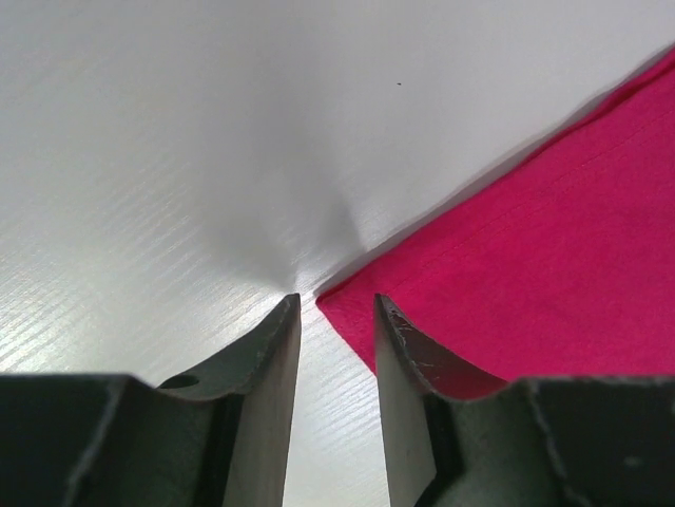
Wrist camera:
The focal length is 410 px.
the white table @ 158,158 depth estimate	13 centimetres
the spot at 532,320 vs the spot at 412,181 nearer	The spot at 412,181
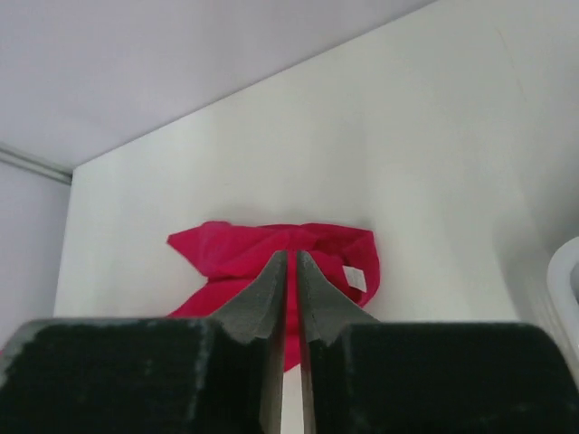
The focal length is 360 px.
the pink shirt @ 227,249 depth estimate	54 centimetres
the spot at 289,56 vs the spot at 89,147 nearer	The spot at 289,56
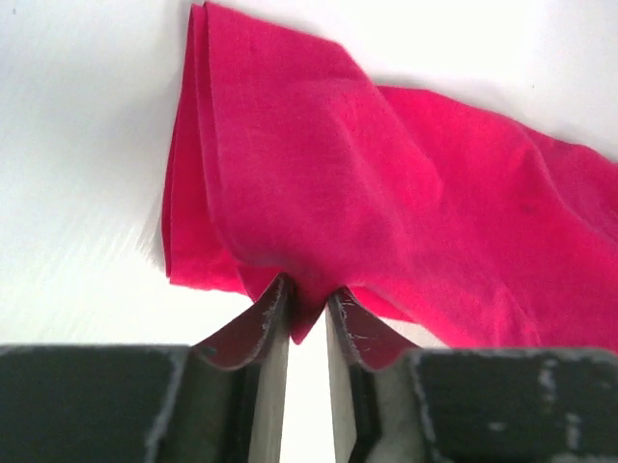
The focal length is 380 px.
the red cloth @ 386,192 depth estimate	24 centimetres
the spot at 501,340 vs the spot at 334,131 nearer	The spot at 334,131
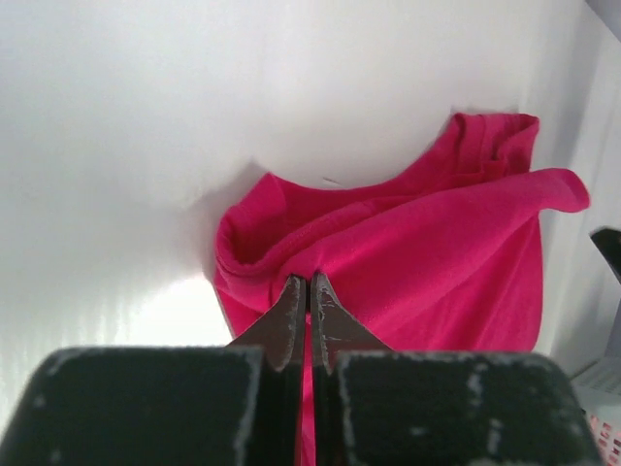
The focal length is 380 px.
the spot at 356,103 depth estimate	19 centimetres
the spot at 145,180 vs the pink t-shirt @ 427,262 nearer	The spot at 145,180
